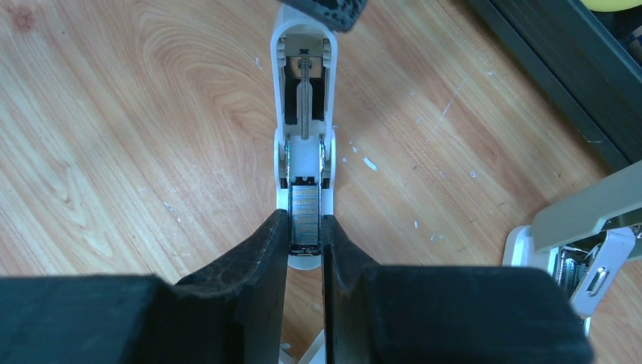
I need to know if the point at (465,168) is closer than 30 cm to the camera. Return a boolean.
true

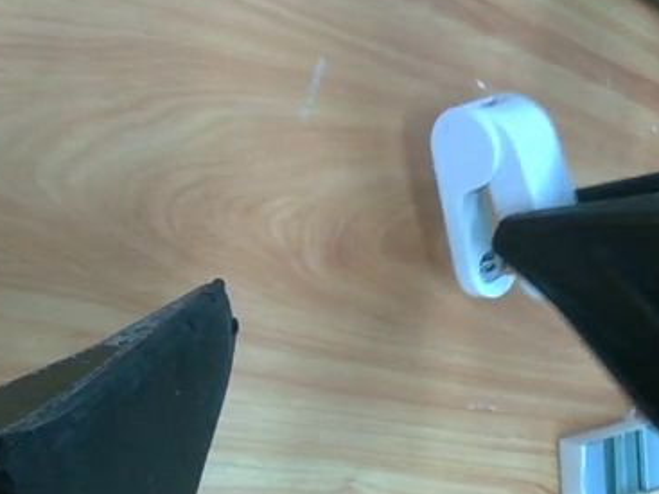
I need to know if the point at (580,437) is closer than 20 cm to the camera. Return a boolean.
false

